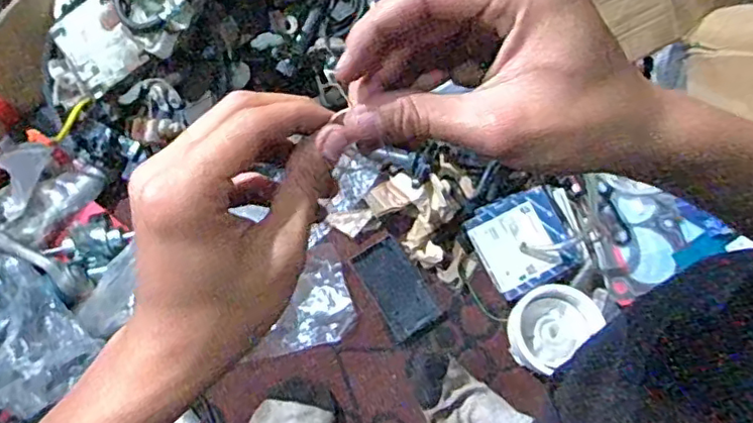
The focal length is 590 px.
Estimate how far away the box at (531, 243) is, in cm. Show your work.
Edges: (501, 198), (550, 283)
True size ≈ 12.4 cm
Apparent size = √((550 - 501)² + (283 - 198)²) = 98 px
Depth = focal length · true size / apparent size = 590 · 12.4 / 98 = 74.7 cm
